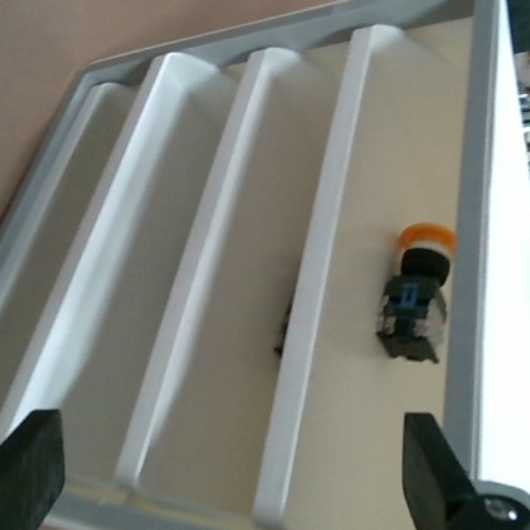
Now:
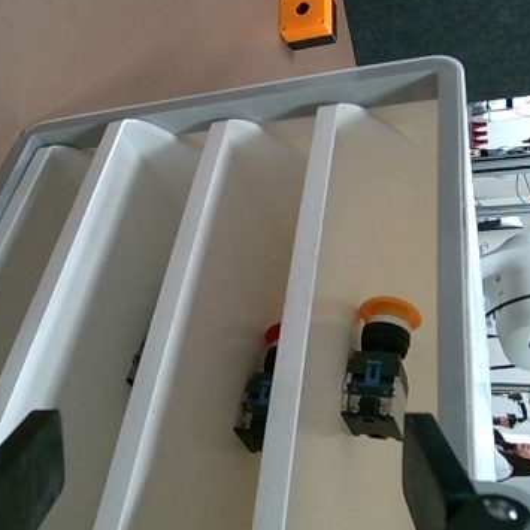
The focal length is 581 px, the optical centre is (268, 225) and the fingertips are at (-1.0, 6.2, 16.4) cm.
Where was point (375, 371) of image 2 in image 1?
[411, 294]
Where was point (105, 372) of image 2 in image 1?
[150, 290]
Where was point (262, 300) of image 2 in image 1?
[303, 232]
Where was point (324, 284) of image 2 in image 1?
[360, 211]
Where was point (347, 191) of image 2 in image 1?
[384, 117]
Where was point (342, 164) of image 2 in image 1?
[377, 89]
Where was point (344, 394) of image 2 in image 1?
[379, 317]
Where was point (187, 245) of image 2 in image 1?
[221, 174]
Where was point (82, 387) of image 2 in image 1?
[129, 303]
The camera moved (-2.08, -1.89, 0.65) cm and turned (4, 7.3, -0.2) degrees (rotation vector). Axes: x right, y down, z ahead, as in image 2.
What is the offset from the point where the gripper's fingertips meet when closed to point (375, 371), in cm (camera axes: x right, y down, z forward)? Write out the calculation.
Same point in image 1: (411, 294)
Lens distortion: small
Corrected for the turn = (411, 294) rotated by (-4, -7.3, 0.2) degrees = (335, 334)
Parallax in x = 335 - 375 = -40 px
Pixels from centre = 335 - 268 = 67 px
Depth = (focal length * move right - pixels from centre * move ahead) / parallax = (581 * (-2.08) - 67 * 0.65) / (-40) = (-1208.48 - 43.55) / (-40) = -1252.03 / (-40) = 31.3 cm
Right of the camera = (x - centre x) * depth / focal length = (375 - 268) * 31.3 / 581 = 5.8 cm
Down from the camera = (y - centre y) * depth / focal length = (371 - 225) * 31.3 / 581 = 7.9 cm
Offset = (right, down, depth) - fingertips = (5.8, 7.9, 31.3) - (-1.0, 6.2, 16.4) = (6.8, 1.7, 14.9) cm
Would closing now pinch that exact spot? no
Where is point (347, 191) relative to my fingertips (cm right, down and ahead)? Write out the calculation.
Same point in image 1: (384, 117)
Lens distortion: small
Corrected for the turn = (384, 117) rotated by (-4, -7.3, 0.2) degrees = (308, 160)
Parallax in x = 308 - 347 = -39 px
Pixels from centre = 308 - 268 = 40 px
Depth = (focal length * move right - pixels from centre * move ahead) / parallax = (581 * (-2.08) - 40 * 0.65) / (-39) = (-1208.48 - 26) / (-39) = -1234.48 / (-39) = 31.7 cm
Right of the camera = (x - centre x) * depth / focal length = (347 - 268) * 31.7 / 581 = 4.3 cm
Down from the camera = (y - centre y) * depth / focal length = (191 - 225) * 31.7 / 581 = -1.9 cm
Offset = (right, down, depth) - fingertips = (4.3, -1.9, 31.7) - (-1.0, 6.2, 16.4) = (5.3, -8.1, 15.3) cm
Would closing now pinch that exact spot? no
